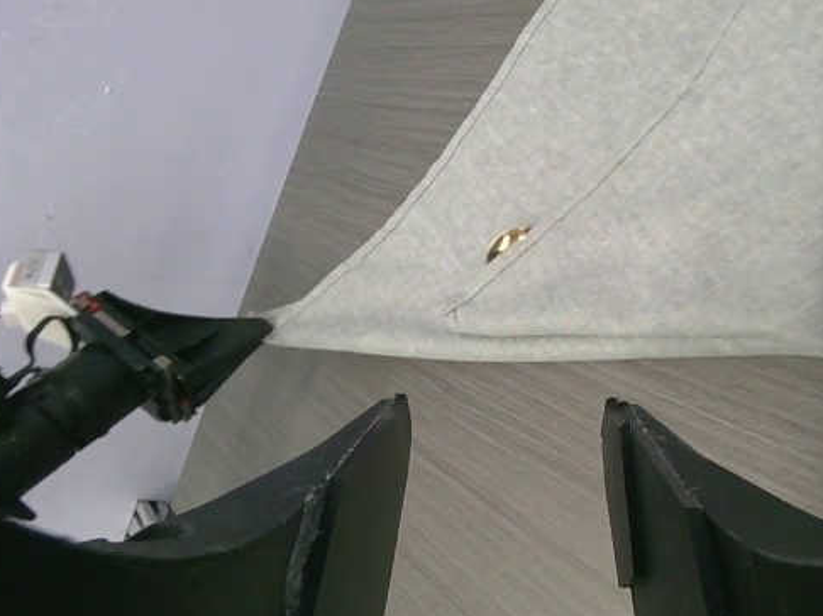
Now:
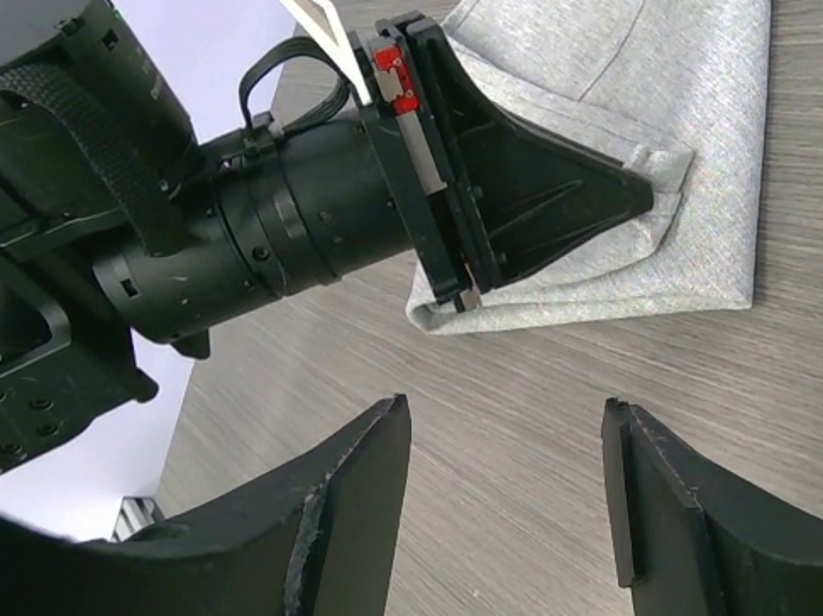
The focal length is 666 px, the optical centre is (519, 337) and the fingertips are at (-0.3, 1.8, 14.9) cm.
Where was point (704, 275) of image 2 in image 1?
[790, 321]
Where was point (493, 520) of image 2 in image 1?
[528, 559]
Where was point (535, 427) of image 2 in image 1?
[578, 469]
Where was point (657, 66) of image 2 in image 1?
[736, 101]
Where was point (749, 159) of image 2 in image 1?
out of view
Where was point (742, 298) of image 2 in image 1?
out of view
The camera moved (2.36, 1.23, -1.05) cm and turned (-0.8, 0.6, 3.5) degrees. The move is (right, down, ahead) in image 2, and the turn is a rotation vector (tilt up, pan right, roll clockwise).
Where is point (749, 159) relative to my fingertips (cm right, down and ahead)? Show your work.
Match in image 1: out of view, so can't triangulate
Depth ≈ 28.7 cm
Right of the camera = (x - centre x) · depth / focal length = (749 - 519) · 28.7 / 666 = 9.9 cm
Down from the camera = (y - centre y) · depth / focal length = (159 - 337) · 28.7 / 666 = -7.7 cm
Offset = (right, down, depth) - fingertips = (9.9, -7.7, 28.7) - (-0.3, 1.8, 14.9) = (10.2, -9.5, 13.8) cm
If I closed now, would that point be between the fingertips? no
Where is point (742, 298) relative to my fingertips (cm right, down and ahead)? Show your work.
Match in image 1: out of view, so can't triangulate
Depth ≈ 27.8 cm
Right of the camera = (x - centre x) · depth / focal length = (742 - 519) · 27.8 / 666 = 9.3 cm
Down from the camera = (y - centre y) · depth / focal length = (298 - 337) · 27.8 / 666 = -1.6 cm
Offset = (right, down, depth) - fingertips = (9.3, -1.6, 27.8) - (-0.3, 1.8, 14.9) = (9.6, -3.4, 12.9) cm
If I closed now, would that point be between the fingertips? no
